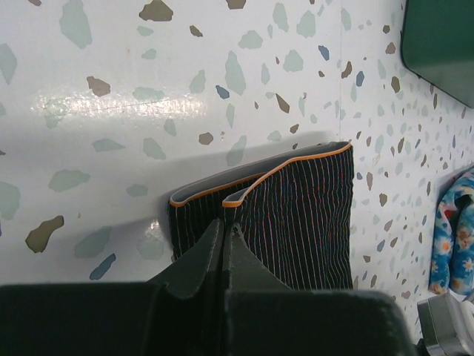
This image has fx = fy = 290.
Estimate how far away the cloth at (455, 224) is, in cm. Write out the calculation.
Actual size ≈ 17.2 cm
Opposite edges: (450, 288), (460, 177)
Size in pixels = √((460 - 450)² + (288 - 177)²) = 111 px
Distance from the camera = focal length × actual size / size in pixels = 290 × 17.2 / 111 = 44.9 cm
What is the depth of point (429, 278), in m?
0.452
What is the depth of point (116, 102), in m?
0.148
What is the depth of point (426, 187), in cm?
40.2
